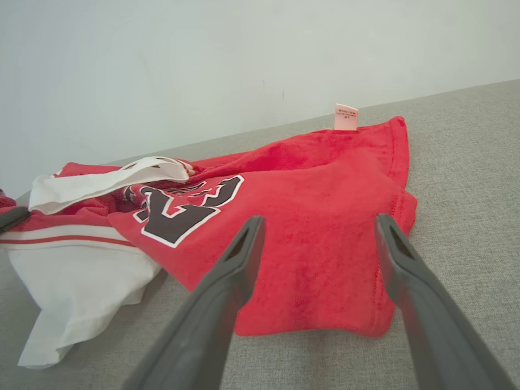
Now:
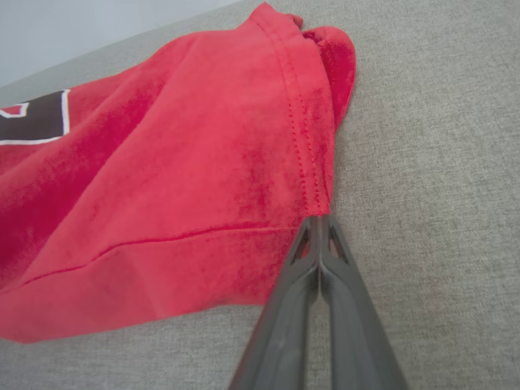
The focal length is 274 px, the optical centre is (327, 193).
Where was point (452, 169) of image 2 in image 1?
[453, 182]
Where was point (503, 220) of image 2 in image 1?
[480, 201]
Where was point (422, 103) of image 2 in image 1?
[434, 158]
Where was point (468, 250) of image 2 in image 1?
[464, 213]
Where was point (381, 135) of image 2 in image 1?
[414, 170]
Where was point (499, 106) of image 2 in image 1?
[475, 158]
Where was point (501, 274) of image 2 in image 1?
[481, 221]
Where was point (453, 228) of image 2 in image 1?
[455, 205]
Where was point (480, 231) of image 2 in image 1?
[469, 205]
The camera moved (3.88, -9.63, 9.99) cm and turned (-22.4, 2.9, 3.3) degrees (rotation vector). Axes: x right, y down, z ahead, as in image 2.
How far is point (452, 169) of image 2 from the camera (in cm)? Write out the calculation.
Match in image 1: (453, 182)
Lens distortion: small
With the camera's turn undone = (453, 182) rotated by (22.4, -2.9, -3.3) degrees = (444, 61)
Disparity in y = 61 - 169 = -108 px
Pixels from centre = 61 - 193 = -132 px
Depth = (focal length * move down - pixels from centre * move ahead) / disparity = (274 * (-9.63) - (-132) * 9.99) / (-108) = (-2638.62 - (-1318.68)) / (-108) = -1319.94 / (-108) = 12.2 cm
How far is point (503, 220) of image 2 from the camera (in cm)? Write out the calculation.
Match in image 1: (480, 201)
Lens distortion: small
With the camera's turn undone = (480, 201) rotated by (22.4, -2.9, -3.3) degrees = (470, 81)
Disparity in y = 81 - 220 = -139 px
Pixels from centre = 81 - 193 = -112 px
Depth = (focal length * move down - pixels from centre * move ahead) / disparity = (274 * (-9.63) - (-112) * 9.99) / (-139) = (-2638.62 - (-1118.88)) / (-139) = -1519.74 / (-139) = 10.9 cm
